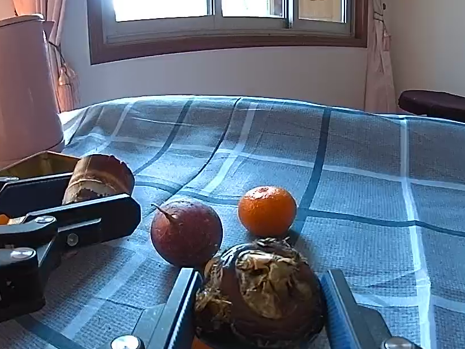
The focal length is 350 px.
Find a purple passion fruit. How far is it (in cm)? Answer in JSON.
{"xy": [186, 232], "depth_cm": 22.7}
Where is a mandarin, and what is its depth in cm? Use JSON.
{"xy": [267, 211], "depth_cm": 27.5}
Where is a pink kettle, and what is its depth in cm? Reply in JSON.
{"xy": [12, 93], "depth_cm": 41.1}
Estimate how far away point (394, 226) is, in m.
0.294
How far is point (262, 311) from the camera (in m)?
0.098
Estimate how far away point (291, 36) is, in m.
1.761
